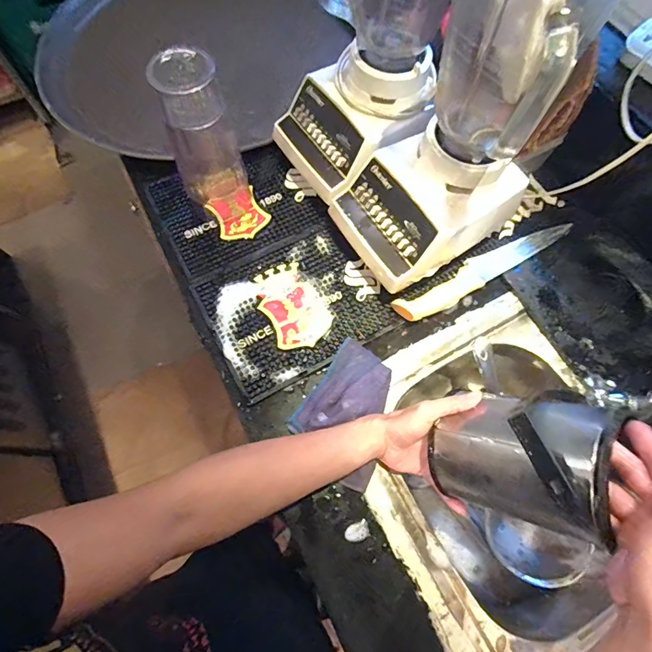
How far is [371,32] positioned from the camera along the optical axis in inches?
19.16

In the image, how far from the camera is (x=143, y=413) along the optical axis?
1638mm

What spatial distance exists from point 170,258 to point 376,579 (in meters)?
0.49

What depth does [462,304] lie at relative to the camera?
56.9 cm

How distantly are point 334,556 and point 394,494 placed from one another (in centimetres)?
9.6

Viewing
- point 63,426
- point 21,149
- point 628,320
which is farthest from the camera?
point 21,149

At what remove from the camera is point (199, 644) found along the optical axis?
303mm

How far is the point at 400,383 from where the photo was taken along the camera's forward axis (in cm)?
52.9

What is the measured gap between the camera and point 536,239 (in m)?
0.60

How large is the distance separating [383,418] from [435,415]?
5.9 cm

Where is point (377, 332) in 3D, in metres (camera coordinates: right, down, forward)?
(0.070, 0.008, 0.543)

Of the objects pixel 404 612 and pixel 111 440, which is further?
pixel 111 440

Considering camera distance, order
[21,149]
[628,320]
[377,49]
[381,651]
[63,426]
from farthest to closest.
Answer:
[21,149] → [63,426] → [628,320] → [377,49] → [381,651]

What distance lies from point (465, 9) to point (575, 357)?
427mm

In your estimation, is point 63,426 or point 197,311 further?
point 63,426

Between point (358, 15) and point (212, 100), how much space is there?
0.20 meters

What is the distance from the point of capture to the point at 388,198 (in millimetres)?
505

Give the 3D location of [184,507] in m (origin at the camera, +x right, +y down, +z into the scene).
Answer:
(-0.119, 0.153, 0.337)

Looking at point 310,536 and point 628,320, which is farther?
point 628,320

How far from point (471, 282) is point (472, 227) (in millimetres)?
87

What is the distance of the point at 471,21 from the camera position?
339 mm

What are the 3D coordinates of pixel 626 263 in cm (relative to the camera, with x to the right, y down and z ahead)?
(44.4, -9.2, 59.0)

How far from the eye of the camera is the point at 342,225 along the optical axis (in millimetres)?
555
